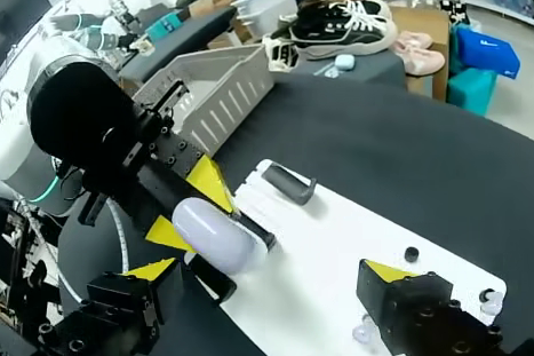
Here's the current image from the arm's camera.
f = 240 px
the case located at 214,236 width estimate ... 2.3cm
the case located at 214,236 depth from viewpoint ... 10.8cm
